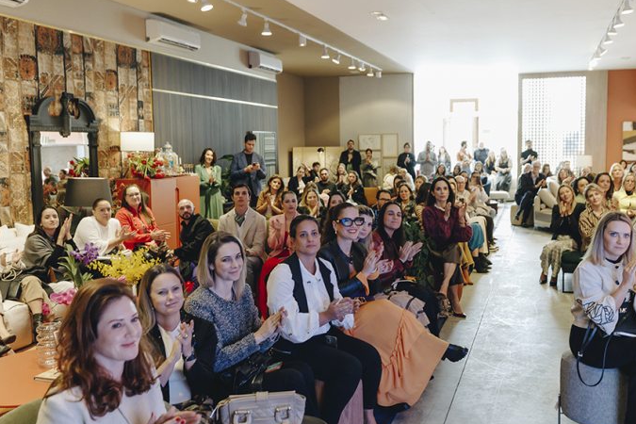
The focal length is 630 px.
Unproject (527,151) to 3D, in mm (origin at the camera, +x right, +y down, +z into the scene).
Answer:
(5618, -1632, 16563)

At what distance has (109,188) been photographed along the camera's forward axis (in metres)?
7.84

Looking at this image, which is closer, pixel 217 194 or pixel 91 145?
pixel 91 145

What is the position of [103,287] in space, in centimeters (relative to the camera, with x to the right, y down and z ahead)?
(-65, 23, 194)

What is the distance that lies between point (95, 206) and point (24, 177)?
1.42m

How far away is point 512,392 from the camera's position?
4.34 m

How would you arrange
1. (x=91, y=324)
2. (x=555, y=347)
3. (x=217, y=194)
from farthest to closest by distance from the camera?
(x=217, y=194), (x=555, y=347), (x=91, y=324)

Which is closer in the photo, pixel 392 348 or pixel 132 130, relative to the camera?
pixel 392 348

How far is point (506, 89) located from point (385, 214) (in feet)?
56.9

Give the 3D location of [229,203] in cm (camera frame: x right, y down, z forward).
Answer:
(-158, -16, 1132)

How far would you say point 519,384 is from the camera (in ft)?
14.7

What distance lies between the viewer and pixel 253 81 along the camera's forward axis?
12.9 meters

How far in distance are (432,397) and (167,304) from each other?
2.23 m

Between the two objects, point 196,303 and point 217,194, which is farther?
point 217,194

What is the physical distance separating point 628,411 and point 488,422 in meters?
0.93

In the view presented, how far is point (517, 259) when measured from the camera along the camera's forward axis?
927 centimetres

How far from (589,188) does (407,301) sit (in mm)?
3438

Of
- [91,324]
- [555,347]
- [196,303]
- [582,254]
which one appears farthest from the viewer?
[582,254]

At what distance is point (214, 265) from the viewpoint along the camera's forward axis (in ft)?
10.4

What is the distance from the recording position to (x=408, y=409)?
13.5ft

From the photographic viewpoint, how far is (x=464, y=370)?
15.7 feet

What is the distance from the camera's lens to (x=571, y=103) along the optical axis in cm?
1669

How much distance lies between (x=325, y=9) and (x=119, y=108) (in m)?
3.18
